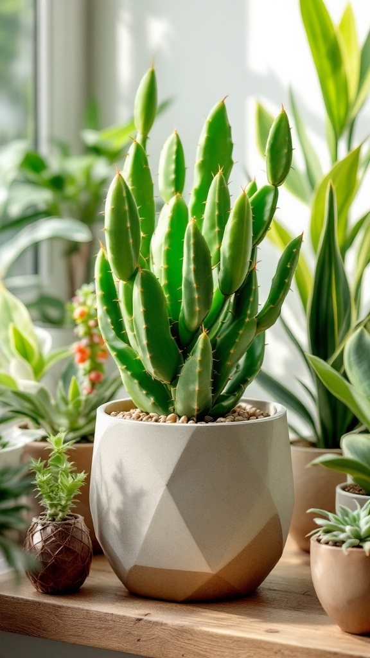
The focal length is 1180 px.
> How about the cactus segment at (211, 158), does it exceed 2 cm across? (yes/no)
yes
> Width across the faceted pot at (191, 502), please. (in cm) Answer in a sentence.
The faceted pot at (191, 502) is roughly 17.2 cm across.
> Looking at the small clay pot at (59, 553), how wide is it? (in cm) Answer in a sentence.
The real width of the small clay pot at (59, 553) is roughly 5.7 cm.
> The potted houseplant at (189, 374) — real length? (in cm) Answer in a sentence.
At its longest, the potted houseplant at (189, 374) measures roughly 45.4 cm.
